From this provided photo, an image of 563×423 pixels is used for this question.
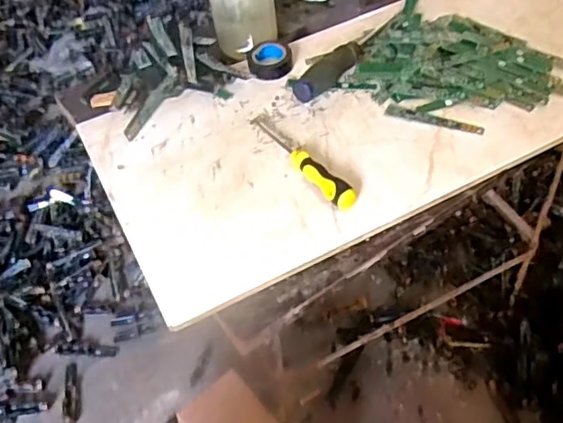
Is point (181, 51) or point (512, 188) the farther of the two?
point (512, 188)

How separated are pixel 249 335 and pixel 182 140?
0.23 meters

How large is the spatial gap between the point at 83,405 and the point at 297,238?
54.6cm

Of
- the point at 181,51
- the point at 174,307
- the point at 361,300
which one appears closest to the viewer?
the point at 174,307

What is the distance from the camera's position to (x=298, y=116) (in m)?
0.62

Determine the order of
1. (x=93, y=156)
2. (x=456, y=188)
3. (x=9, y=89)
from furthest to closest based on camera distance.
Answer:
1. (x=9, y=89)
2. (x=93, y=156)
3. (x=456, y=188)

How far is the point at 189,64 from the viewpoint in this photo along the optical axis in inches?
25.91

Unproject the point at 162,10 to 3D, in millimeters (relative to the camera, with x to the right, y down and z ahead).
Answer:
(-293, -492, 1473)

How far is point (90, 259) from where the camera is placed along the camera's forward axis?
1.04 m

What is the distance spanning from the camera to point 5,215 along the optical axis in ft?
3.61

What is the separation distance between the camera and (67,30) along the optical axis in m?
1.45

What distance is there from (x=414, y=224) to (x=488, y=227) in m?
0.50

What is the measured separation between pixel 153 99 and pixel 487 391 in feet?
1.98

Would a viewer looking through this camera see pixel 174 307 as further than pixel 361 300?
No

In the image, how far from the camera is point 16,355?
0.92 meters

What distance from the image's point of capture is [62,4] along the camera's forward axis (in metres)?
1.50

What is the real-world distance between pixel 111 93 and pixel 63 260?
18.42 inches

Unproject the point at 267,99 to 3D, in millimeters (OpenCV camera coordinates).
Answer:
(-15, -119, 640)

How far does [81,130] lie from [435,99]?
37.0 centimetres

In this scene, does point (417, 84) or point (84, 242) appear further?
point (84, 242)

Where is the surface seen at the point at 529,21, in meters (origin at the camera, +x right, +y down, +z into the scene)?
(0.286, -0.219, 0.692)

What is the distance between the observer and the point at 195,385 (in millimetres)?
905

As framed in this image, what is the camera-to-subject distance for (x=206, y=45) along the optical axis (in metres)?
0.68
